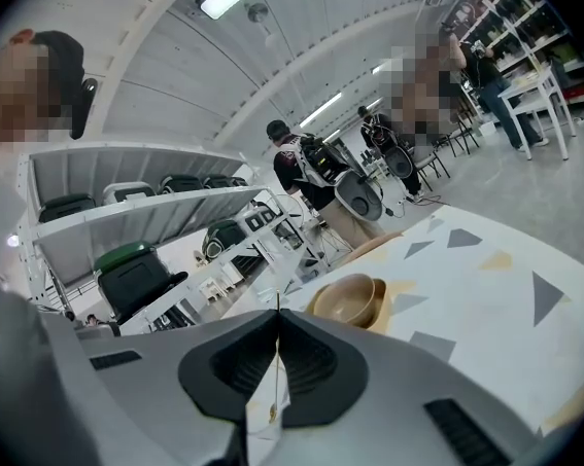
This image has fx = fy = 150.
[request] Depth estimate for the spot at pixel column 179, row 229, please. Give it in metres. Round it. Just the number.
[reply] 1.1
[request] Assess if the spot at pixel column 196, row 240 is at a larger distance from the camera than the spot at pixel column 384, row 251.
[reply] yep
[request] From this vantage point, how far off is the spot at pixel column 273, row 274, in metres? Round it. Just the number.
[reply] 1.5
